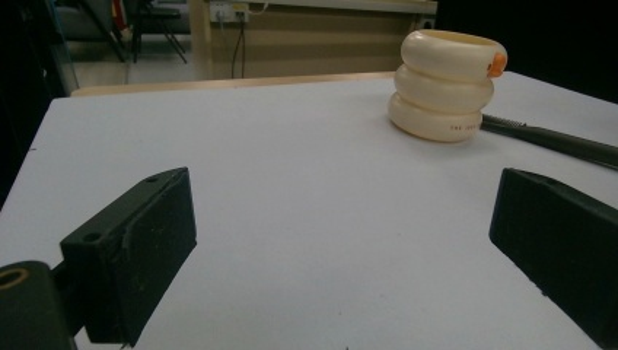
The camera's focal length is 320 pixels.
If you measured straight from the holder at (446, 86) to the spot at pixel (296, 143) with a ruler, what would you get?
150 millimetres
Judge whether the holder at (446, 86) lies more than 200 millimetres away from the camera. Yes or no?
Yes
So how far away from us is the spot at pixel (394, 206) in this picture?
230 millimetres
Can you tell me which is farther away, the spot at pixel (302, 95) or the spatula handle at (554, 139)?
The spot at pixel (302, 95)
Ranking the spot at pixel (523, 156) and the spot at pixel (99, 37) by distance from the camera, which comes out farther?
The spot at pixel (99, 37)
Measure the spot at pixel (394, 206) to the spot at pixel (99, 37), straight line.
3430 millimetres
